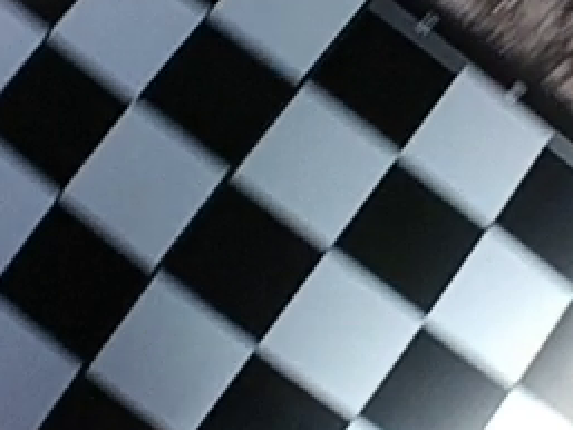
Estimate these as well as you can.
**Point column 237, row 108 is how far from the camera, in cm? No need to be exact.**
Roughly 20 centimeters from the viewpoint.

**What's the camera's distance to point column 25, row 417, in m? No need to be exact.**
Point column 25, row 417 sits about 0.19 meters away.

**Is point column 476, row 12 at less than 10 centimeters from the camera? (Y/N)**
N

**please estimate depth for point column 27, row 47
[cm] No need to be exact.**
About 20 centimeters from the camera.

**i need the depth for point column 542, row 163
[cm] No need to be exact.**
Maybe 21 centimeters.

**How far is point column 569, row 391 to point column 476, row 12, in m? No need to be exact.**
The distance is about 0.12 meters.

